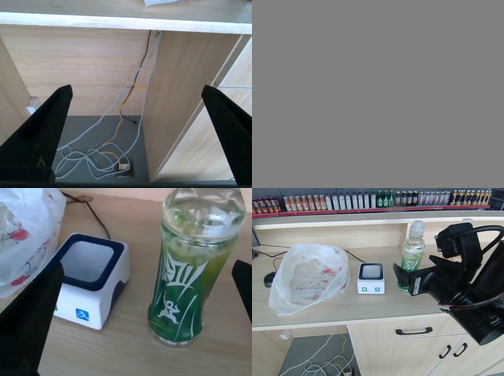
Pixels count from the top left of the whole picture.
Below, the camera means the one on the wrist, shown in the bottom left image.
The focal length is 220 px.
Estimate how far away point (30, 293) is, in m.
0.093
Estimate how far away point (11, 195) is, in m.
0.473
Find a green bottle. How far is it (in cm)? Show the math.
Pixel: (194, 271)
Opposite edges: (161, 245), (229, 254)
Span in pixels = √((229 − 161)² + (254 − 245)²) = 69 px
Real span ≈ 5.7 cm
Distance = focal length × real span ÷ span in pixels = 220 × 5.7 ÷ 69 = 18.2 cm
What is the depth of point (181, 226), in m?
0.167
